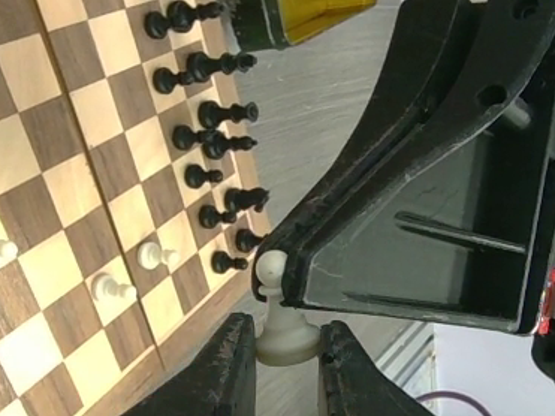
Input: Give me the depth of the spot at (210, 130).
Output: 413 millimeters
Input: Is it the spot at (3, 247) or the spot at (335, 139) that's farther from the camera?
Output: the spot at (335, 139)
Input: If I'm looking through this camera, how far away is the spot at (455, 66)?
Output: 194 millimeters
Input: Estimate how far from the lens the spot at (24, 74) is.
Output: 311 millimeters
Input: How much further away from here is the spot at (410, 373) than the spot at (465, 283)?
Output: 638 millimeters
